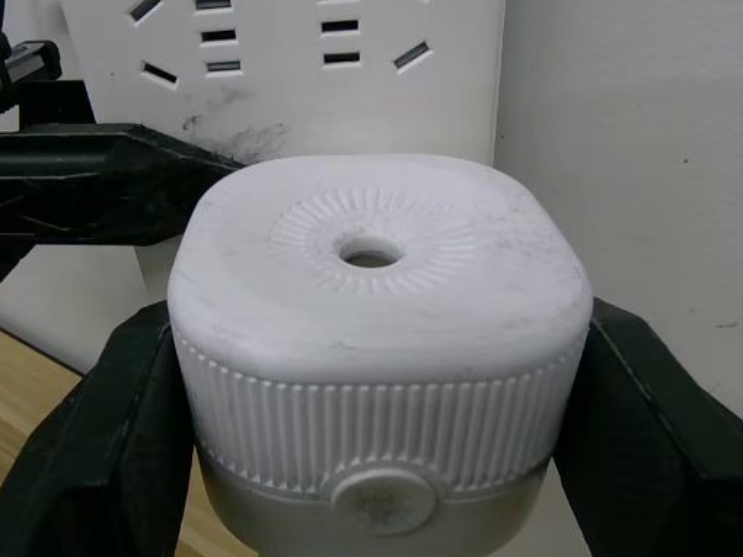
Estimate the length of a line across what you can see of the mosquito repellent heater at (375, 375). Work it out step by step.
Real size ≈ 4.9 cm
Edge pixels: (182, 375), (574, 375)
Size in pixels = 574 - 182 = 392 px
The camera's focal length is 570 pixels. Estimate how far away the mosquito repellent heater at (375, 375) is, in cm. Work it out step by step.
Distance = focal length * real size / size in pixels = 570 * 4.9 / 392 = 7.1 cm
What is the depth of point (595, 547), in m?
0.075
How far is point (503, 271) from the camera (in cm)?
7.3
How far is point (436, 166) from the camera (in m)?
0.097
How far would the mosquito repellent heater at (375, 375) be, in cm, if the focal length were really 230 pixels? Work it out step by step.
Distance = focal length * real size / size in pixels = 230 * 4.9 / 392 = 2.9 cm
